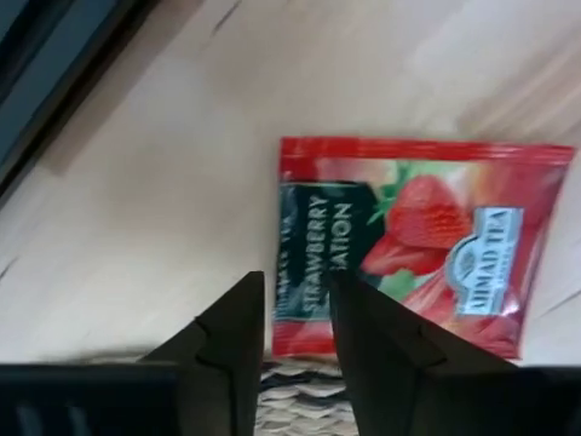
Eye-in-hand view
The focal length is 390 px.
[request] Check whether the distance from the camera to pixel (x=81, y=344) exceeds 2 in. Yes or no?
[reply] Yes.
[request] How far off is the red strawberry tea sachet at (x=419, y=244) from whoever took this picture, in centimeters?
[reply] About 11.1 cm.
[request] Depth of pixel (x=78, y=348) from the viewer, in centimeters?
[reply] It's 12.1 cm away.
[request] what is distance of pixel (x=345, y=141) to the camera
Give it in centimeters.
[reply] Roughly 10.1 cm from the viewpoint.
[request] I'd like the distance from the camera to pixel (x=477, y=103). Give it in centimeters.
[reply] The depth is 10.1 cm.
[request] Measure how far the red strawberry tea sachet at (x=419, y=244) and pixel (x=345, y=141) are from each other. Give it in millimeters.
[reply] approx 36 mm
